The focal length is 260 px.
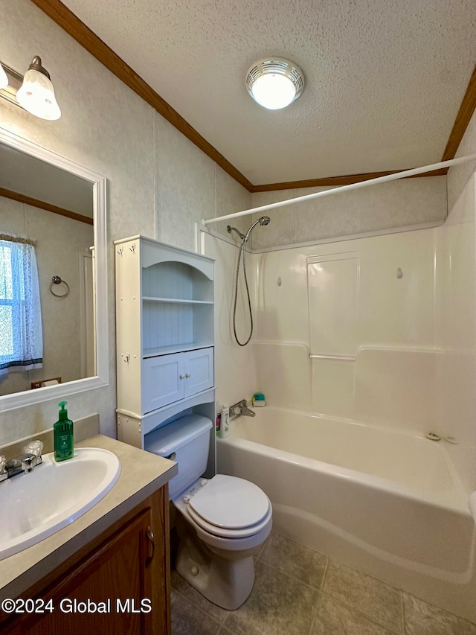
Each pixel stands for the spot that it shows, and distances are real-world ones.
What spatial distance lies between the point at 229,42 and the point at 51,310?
55.1 inches

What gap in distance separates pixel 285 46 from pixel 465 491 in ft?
7.52

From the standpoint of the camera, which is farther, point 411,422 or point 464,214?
point 411,422

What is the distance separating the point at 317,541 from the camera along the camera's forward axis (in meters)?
1.56

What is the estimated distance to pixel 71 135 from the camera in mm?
1158

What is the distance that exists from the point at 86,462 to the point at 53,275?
765mm

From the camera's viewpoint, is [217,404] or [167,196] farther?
[217,404]

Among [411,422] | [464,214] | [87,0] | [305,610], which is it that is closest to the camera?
[87,0]

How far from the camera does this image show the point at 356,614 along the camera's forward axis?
122 centimetres

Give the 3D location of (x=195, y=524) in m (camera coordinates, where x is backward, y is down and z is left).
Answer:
(-1.24, 0.98, 0.20)

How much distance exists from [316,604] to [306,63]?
2574 millimetres

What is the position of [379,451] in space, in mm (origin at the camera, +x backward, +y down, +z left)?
(-2062, 1054, -1116)

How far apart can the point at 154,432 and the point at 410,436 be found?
6.16ft

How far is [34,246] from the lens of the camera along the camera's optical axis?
3.46 ft

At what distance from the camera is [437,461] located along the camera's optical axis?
176 centimetres

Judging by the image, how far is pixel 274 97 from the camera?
52.6 inches

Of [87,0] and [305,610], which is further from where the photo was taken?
[305,610]

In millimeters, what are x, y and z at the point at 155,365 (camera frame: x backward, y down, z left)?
(-1307, 241, 414)

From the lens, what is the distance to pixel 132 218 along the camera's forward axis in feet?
4.66

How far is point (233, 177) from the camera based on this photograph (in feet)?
7.45

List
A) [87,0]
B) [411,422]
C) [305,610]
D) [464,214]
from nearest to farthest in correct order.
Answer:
1. [87,0]
2. [305,610]
3. [464,214]
4. [411,422]

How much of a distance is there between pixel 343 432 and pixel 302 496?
802 millimetres

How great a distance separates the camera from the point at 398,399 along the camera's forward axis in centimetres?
206
